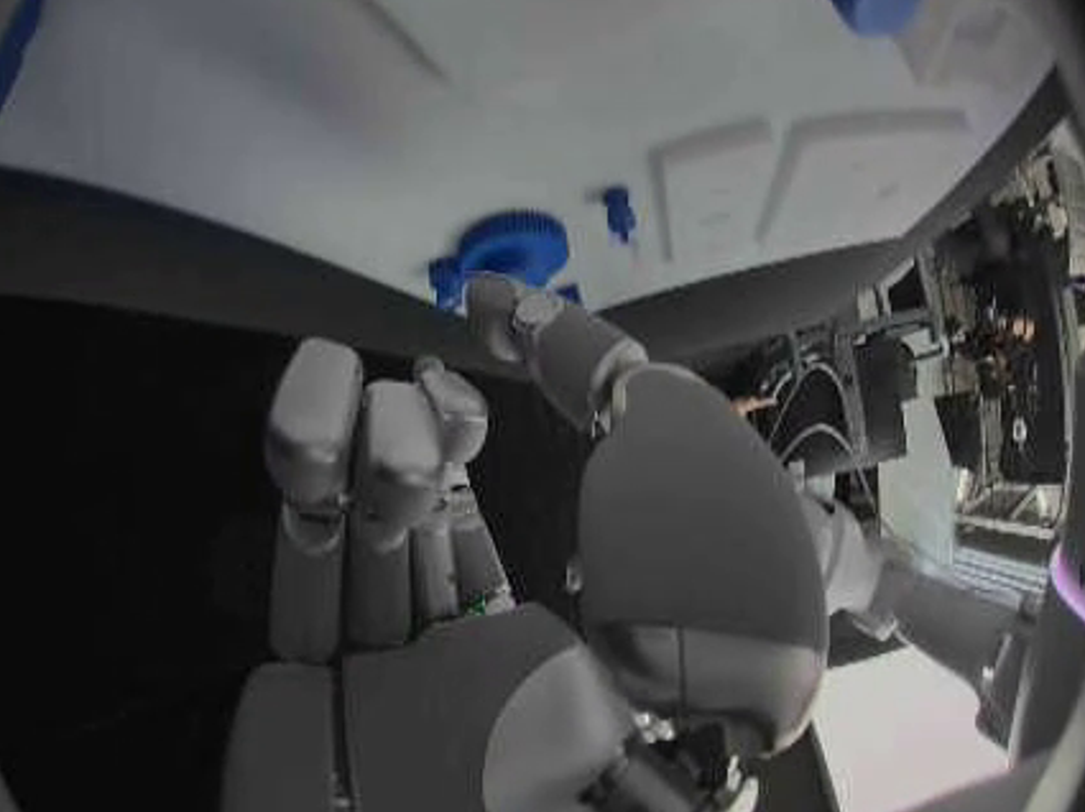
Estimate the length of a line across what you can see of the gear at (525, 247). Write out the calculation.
Real size ≈ 5.6 cm
Edge pixels: (458, 247), (568, 247)
Size in pixels = 568 - 458 = 110 px
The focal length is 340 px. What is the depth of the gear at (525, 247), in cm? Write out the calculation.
Distance = focal length × real size / size in pixels = 340 × 5.6 / 110 = 17.3 cm
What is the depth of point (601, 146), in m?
0.119
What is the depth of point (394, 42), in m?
0.068
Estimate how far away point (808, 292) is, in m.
0.322
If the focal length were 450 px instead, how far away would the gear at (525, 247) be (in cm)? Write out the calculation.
Distance = focal length × real size / size in pixels = 450 × 5.6 / 110 = 22.9 cm
